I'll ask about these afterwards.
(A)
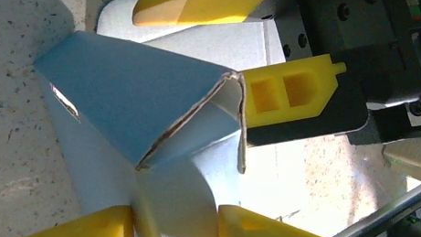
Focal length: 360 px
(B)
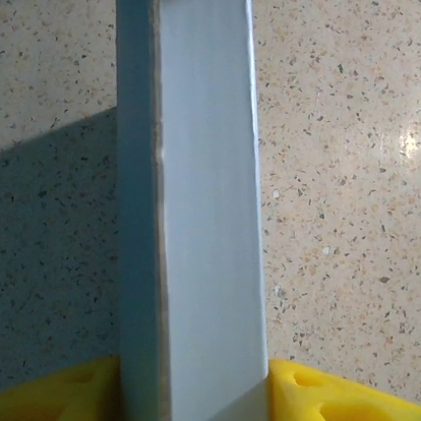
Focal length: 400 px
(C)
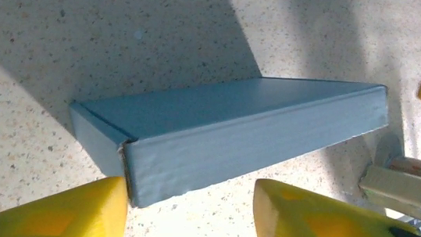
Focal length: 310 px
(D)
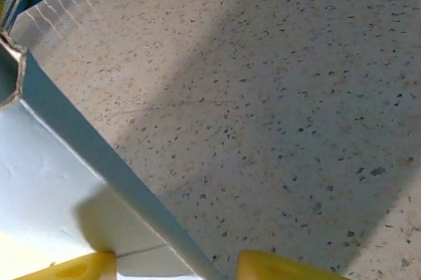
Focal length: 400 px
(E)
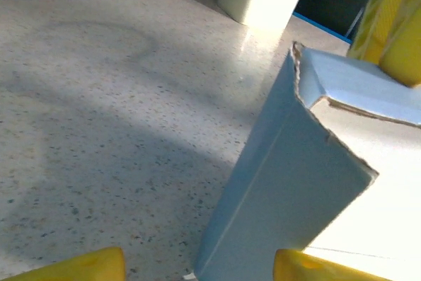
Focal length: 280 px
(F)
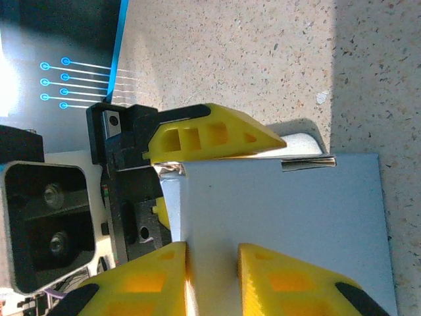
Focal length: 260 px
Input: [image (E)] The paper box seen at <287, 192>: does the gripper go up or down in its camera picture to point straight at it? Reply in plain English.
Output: Up from the camera's view.
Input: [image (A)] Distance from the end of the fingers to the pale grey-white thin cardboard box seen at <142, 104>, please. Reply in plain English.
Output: About 3.3 cm.
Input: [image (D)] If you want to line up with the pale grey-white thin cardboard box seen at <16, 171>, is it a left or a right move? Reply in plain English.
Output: I'd say left.
